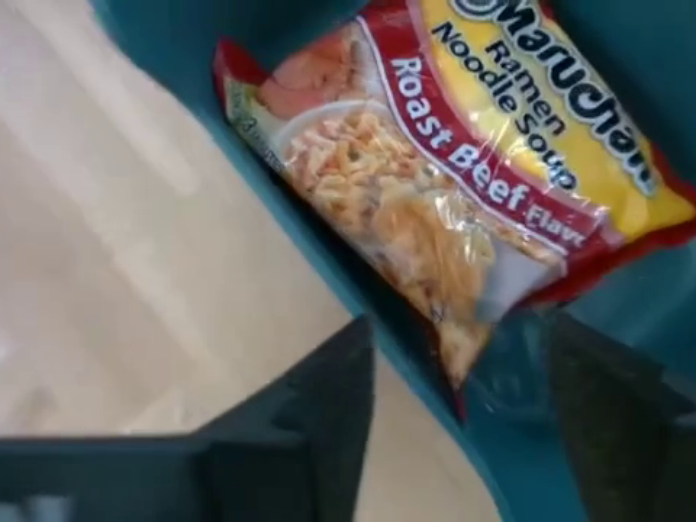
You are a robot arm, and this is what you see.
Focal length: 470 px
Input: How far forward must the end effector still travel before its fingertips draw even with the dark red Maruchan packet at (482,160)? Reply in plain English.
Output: Moving straight along its axis, the tool tip reaches the level of the dark red Maruchan packet at (482,160) after 4.4 cm.
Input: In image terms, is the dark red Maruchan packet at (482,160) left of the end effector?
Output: No.
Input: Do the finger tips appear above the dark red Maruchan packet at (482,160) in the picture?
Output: No.
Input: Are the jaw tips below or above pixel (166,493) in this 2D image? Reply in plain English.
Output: The jaw tips appear above pixel (166,493) in the 2D image.
